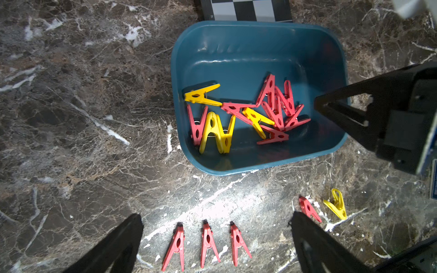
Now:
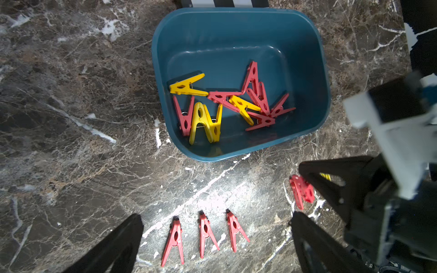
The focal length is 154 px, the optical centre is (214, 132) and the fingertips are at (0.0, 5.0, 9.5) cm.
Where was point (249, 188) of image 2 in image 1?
[256, 203]
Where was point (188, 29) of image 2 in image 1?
[208, 40]
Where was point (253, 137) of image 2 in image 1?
[265, 152]
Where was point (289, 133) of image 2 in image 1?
[302, 153]
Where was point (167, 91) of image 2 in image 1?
[182, 98]
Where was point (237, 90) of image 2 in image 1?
[251, 103]
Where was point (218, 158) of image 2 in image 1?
[226, 172]
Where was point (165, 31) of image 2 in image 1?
[186, 41]
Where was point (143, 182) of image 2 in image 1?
[151, 185]
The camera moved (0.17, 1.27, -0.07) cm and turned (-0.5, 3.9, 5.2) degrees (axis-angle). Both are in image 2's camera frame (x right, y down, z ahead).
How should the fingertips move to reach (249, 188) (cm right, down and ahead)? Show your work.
Match in image 1: (256, 203)
Lens distortion: small
Without the rotation = (256, 203) rotated by (0.5, -3.9, -5.2) degrees = (251, 197)
Shift in y = 197 - 188 = 9 px, too small to triangulate
Depth by eye ~ 26.2 cm
Right of the camera ~ 6.0 cm
Down from the camera ~ 9.0 cm
From the fingertips = (right, down, depth) - fingertips = (6.0, 9.0, 26.2) - (0.0, 5.0, 9.5) = (6.0, 4.0, 16.7) cm
Between the fingers? no
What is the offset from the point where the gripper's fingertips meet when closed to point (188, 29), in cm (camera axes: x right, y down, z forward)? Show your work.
Match in image 1: (208, 40)
Lens distortion: small, but non-square pixels can throw off triangulation
Depth by eye ~ 19.2 cm
Right of the camera ~ -3.3 cm
Down from the camera ~ -12.0 cm
From the fingertips = (right, down, depth) - fingertips = (-3.3, -12.0, 19.2) - (0.0, 5.0, 9.5) = (-3.3, -17.0, 9.7) cm
Between the fingers? no
